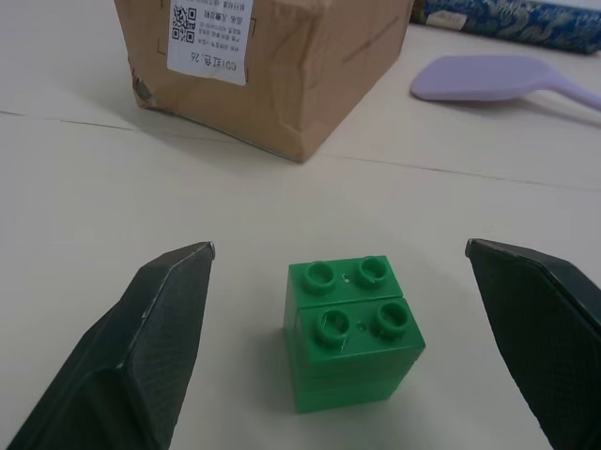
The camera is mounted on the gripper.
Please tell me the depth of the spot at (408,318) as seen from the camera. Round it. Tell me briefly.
Close to 0.10 m.
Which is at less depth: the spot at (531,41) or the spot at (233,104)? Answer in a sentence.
I'd say the spot at (233,104).
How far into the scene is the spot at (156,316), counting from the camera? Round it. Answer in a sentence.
The spot at (156,316) sits about 0.06 m away.
